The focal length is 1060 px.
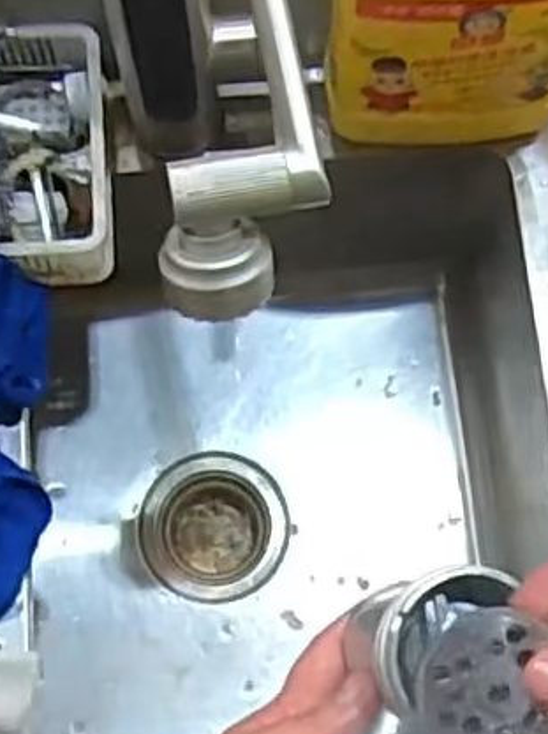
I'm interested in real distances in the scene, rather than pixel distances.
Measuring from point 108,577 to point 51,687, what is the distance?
0.284 feet

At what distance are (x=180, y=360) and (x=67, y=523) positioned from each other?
0.153m

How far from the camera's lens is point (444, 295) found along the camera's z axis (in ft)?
2.729

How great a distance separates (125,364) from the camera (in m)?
0.846

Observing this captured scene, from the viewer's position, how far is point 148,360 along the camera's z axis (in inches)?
33.25

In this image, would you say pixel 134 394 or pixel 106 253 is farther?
pixel 134 394

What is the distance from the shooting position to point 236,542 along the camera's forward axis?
847 mm

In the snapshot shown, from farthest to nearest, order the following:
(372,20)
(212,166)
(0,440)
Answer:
(0,440) → (372,20) → (212,166)

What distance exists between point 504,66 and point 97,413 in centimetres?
41.2

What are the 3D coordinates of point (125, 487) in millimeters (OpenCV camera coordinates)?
(-113, 92, 808)

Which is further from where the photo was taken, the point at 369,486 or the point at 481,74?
the point at 369,486

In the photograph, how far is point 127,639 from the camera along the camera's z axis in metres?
0.776

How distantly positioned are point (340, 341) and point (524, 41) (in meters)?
0.321

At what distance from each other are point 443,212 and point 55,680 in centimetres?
46.0

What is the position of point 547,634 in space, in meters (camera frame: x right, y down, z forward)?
(0.087, 0.085, 0.336)

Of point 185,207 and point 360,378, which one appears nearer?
point 185,207

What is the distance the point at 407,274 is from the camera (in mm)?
853

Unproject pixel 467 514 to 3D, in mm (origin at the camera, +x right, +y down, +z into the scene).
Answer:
(144, 109, 781)

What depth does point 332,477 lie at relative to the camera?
81.6cm

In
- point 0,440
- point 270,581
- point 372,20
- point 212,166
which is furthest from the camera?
point 270,581

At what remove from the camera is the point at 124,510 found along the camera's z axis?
803mm

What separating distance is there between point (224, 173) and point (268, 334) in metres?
0.430

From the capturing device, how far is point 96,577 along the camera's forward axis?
788 mm
